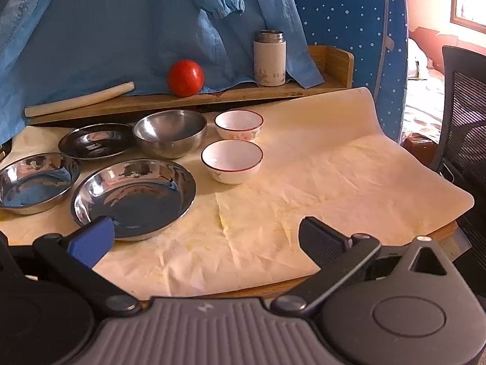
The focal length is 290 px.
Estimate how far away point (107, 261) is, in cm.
28.7
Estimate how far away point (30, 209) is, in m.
0.350
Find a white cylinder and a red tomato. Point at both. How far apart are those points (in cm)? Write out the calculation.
White cylinder: pixel (268, 47), depth ≈ 53.6 cm
Red tomato: pixel (186, 77), depth ≈ 53.0 cm
Gap in the image plane ≈ 17.4 cm
Depth gap = 53.6 - 53.0 = 0.6 cm
Straight-line distance = √(gap in the image plane² + depth gap²) = √(17.4² + 0.6²) = 17.4 cm
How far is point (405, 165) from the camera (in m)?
0.399
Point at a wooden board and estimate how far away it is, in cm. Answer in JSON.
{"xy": [336, 63], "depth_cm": 57.7}
